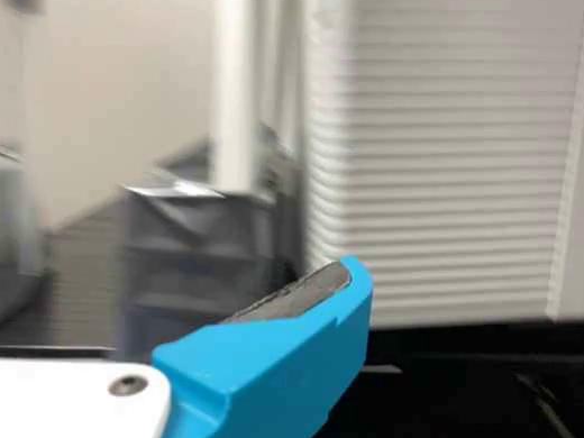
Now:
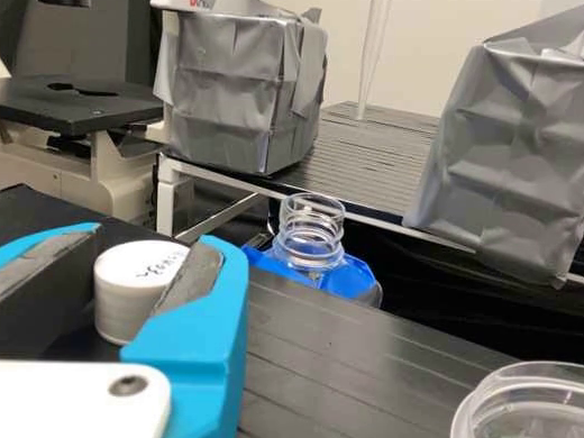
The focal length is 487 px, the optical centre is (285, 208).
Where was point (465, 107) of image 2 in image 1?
[134, 244]
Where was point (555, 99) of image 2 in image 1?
[202, 226]
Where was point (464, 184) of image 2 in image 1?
[155, 314]
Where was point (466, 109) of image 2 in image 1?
[135, 246]
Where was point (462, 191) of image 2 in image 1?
[155, 321]
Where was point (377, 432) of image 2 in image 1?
out of view
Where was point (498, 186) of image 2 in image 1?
[183, 309]
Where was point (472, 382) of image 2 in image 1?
out of view
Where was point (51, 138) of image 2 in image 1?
out of view
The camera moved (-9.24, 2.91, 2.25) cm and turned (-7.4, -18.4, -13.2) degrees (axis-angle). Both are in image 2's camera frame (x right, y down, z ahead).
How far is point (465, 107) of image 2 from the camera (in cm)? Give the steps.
Same point in image 1: (134, 244)
Lens distortion: small
Without the rotation = (134, 244) rotated by (7.4, 18.4, 13.2) degrees = (297, 164)
Shift in x = 297 - 465 = -168 px
Pixels from centre = 297 - 285 = 12 px
Depth = (focal length × move right - pixels from centre × move ahead) / shift = (487 × (-9.24) - 12 × 2.25) / (-168) = (-4499.88 - 27) / (-168) = -4526.88 / (-168) = 26.9 cm
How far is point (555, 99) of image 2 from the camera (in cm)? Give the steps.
Same point in image 1: (202, 226)
Lens distortion: small
Without the rotation = (202, 226) rotated by (7.4, 18.4, 13.2) degrees = (364, 162)
Shift in x = 364 - 555 = -191 px
Pixels from centre = 364 - 285 = 79 px
Depth = (focal length × move right - pixels from centre × move ahead) / shift = (487 × (-9.24) - 79 × 2.25) / (-191) = (-4499.88 - 177.75) / (-191) = -4677.63 / (-191) = 24.5 cm
